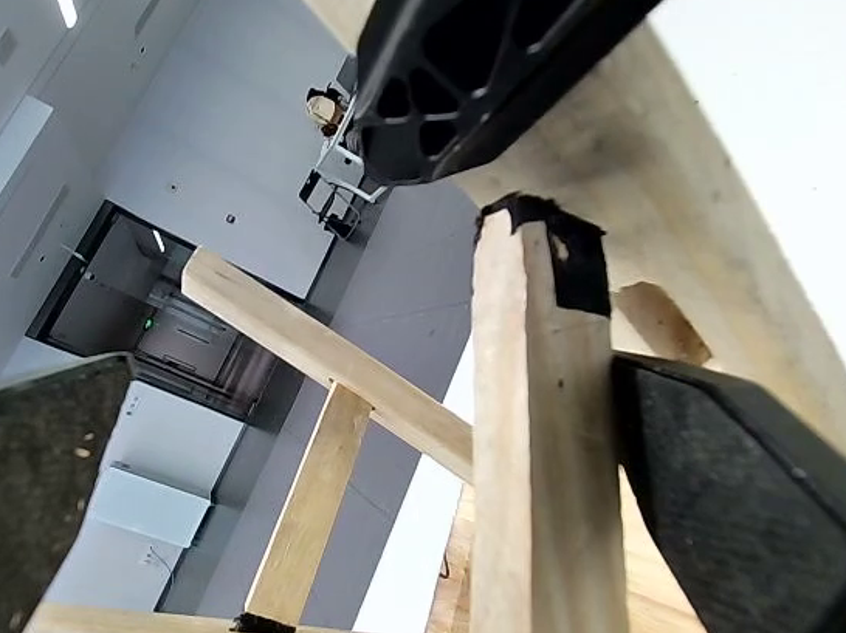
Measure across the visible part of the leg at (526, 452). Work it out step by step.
Real size ≈ 2.2 cm
Edge pixels: (474, 456), (612, 448)
Apparent size = √((612 − 474)² + (456 − 448)²) = 138 px
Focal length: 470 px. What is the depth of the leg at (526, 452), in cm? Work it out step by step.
Distance from the camera = focal length × real size / apparent size = 470 × 2.2 / 138 = 7.5 cm
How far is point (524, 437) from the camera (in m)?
0.070
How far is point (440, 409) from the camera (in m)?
0.233
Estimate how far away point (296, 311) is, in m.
0.229
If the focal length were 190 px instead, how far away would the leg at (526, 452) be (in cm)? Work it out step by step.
Distance from the camera = focal length × real size / apparent size = 190 × 2.2 / 138 = 3.0 cm
